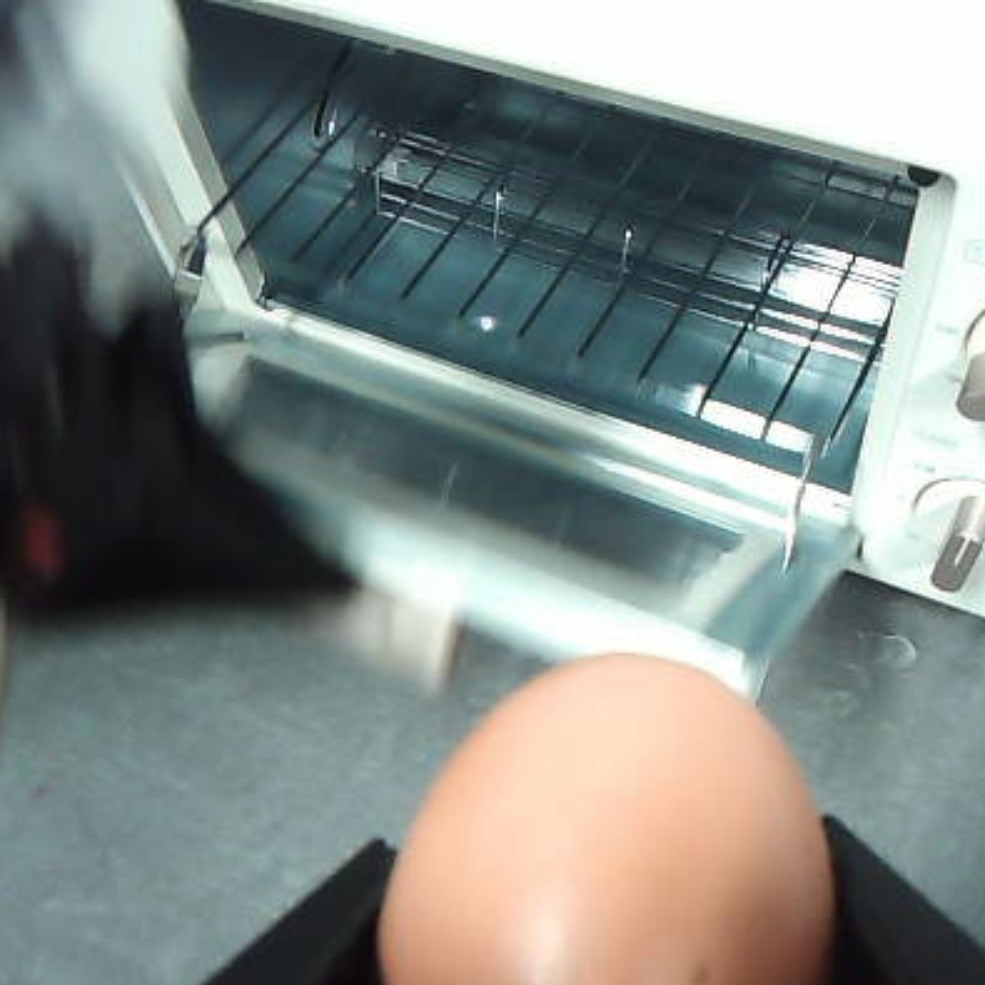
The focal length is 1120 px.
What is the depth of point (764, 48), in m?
0.287
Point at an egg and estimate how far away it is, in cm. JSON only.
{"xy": [607, 921], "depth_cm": 9.1}
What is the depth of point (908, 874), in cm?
37.9
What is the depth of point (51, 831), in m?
0.399
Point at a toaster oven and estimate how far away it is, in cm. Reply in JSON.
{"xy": [622, 322], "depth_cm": 48.9}
